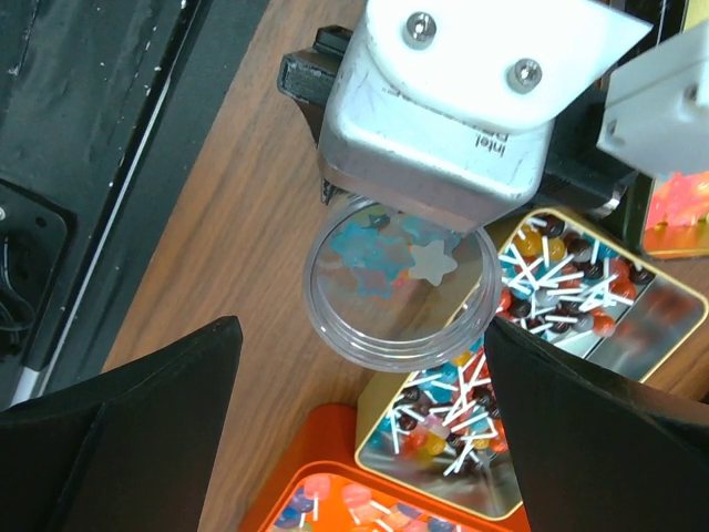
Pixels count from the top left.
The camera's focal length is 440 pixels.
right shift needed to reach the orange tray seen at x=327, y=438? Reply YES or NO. NO
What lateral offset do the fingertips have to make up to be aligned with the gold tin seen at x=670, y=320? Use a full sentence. The sideways correction needed to align the end effector with the gold tin seen at x=670, y=320 is 17.7 cm right.
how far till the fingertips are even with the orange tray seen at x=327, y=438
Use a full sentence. In the gripper's forward direction, the gap from the tips to the orange tray seen at x=327, y=438 measures 1.7 cm.
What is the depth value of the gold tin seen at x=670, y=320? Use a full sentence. Looking through the camera, the gold tin seen at x=670, y=320 is about 24.6 cm away.
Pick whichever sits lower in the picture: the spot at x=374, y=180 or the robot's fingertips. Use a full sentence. In the picture, the robot's fingertips appear lower than the spot at x=374, y=180.
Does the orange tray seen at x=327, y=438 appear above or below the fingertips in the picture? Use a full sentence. In the picture, the orange tray seen at x=327, y=438 is below the fingertips.
